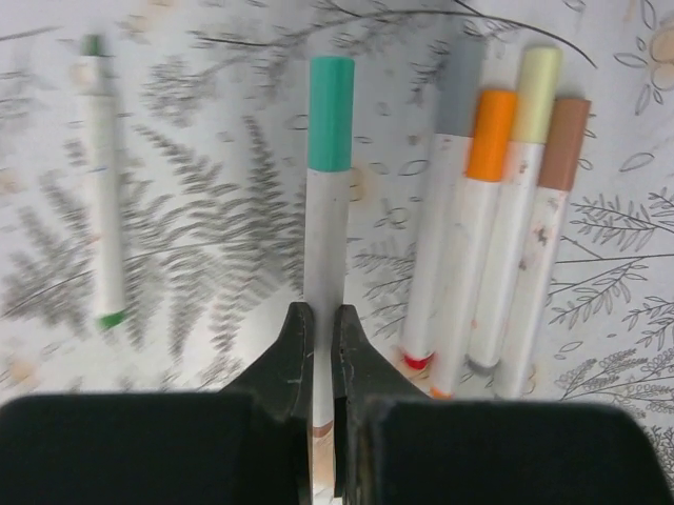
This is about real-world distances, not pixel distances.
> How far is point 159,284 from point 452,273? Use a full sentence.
A string stretched from point 159,284 to point 452,273 would measure 12.0 cm.
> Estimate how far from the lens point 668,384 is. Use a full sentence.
The distance between the lens and point 668,384 is 19.1 cm.
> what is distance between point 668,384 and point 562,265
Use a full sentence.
A straight line from point 668,384 to point 562,265 would be 7.2 cm long.
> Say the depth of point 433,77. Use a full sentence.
The z-distance from the camera to point 433,77 is 16.3 cm.
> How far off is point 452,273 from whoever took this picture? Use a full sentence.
Along the camera's viewing axis, point 452,273 is 17.1 cm out.
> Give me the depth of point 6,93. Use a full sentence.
In this image, the depth of point 6,93 is roughly 17.3 cm.
